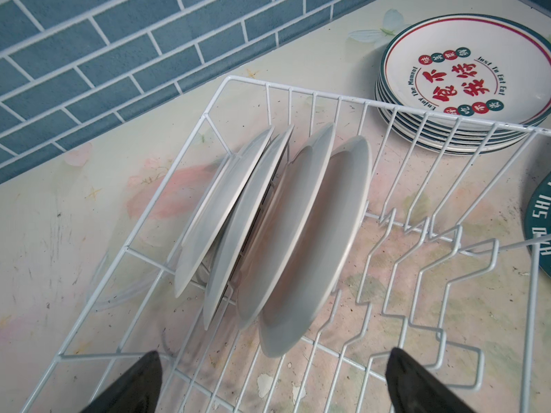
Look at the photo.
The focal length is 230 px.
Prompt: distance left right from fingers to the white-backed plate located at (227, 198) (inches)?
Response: Left: 1.1 inches

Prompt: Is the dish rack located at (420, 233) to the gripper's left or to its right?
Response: Right

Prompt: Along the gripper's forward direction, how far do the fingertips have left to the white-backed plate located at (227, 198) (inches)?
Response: 3.2 inches

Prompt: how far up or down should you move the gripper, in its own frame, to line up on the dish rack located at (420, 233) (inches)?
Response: Down: 1.8 inches

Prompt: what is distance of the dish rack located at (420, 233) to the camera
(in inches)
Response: 11.0 inches

